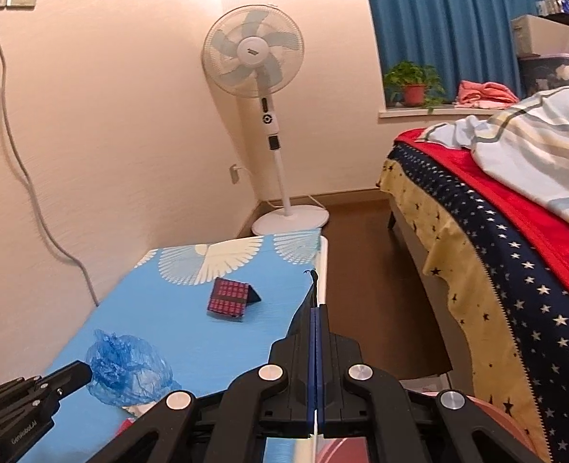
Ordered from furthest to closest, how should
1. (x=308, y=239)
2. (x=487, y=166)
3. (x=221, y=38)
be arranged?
(x=221, y=38)
(x=308, y=239)
(x=487, y=166)

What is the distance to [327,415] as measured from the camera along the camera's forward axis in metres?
0.06

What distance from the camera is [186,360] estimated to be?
0.37m

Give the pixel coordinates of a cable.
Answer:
(26,180)

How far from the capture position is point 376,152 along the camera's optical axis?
1.51 meters

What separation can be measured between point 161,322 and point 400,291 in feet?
2.45

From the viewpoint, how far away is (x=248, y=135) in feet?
5.15

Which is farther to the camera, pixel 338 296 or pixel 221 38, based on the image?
pixel 221 38

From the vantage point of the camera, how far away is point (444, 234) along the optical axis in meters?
0.46

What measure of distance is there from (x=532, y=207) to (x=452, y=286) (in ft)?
0.68

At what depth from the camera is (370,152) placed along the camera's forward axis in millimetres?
1513

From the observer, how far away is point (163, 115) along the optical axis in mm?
836

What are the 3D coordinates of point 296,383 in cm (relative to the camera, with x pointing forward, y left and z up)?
(7.6, -0.3, -4.3)

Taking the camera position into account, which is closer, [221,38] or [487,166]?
[487,166]

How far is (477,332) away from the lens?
33.5cm

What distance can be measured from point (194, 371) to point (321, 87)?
4.698 ft

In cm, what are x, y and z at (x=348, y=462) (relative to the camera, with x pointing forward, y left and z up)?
(26.8, -6.9, -27.6)

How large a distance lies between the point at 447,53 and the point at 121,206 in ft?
7.35

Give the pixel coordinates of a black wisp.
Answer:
[312,275]
